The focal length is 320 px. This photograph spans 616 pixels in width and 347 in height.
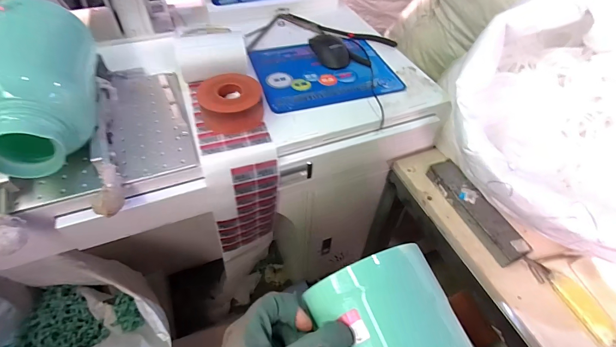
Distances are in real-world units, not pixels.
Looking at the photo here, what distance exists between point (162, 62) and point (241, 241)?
1.258 ft

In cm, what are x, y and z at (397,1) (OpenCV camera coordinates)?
(32.5, -62.3, 117.0)

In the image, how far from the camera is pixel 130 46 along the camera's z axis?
639 millimetres

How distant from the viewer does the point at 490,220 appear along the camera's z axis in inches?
20.45

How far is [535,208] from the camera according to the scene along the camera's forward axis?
380mm

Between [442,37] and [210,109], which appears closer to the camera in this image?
[210,109]

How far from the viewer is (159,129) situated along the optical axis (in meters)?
0.492

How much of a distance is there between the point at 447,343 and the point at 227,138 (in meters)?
0.384

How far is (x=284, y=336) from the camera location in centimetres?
30.3

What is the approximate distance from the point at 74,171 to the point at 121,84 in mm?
199

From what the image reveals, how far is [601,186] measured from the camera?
16.88 inches

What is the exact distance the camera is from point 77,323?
80.3cm

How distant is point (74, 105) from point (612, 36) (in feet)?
2.366

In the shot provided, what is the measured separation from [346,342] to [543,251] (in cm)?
43.5

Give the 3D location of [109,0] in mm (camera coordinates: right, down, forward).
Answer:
(-386, -336, 629)

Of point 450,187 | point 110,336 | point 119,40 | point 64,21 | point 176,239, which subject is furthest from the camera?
point 176,239

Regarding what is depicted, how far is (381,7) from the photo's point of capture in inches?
47.66

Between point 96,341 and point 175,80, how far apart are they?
2.203 ft

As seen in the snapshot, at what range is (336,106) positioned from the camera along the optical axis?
0.549 meters

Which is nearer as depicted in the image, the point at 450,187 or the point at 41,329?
the point at 450,187

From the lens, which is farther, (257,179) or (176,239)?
(176,239)

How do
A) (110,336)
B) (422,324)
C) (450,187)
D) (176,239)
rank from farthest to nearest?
(176,239)
(110,336)
(450,187)
(422,324)

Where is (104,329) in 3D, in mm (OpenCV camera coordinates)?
(-497, 381, 789)
